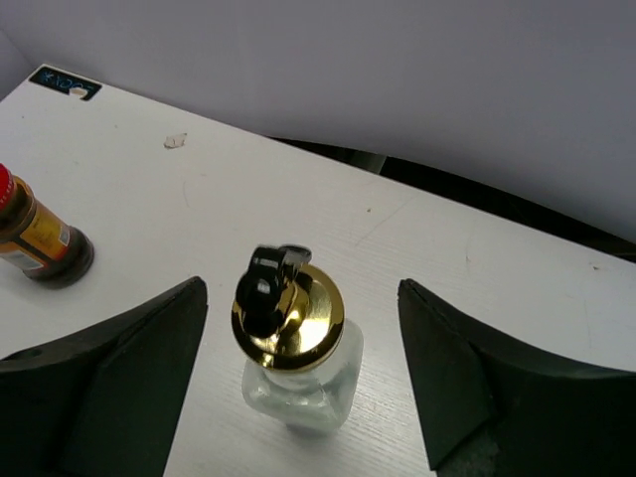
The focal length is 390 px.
### Quick one: lateral offset from the jaws to the red-lidded jar? A rough figure will do.
24 centimeters to the left

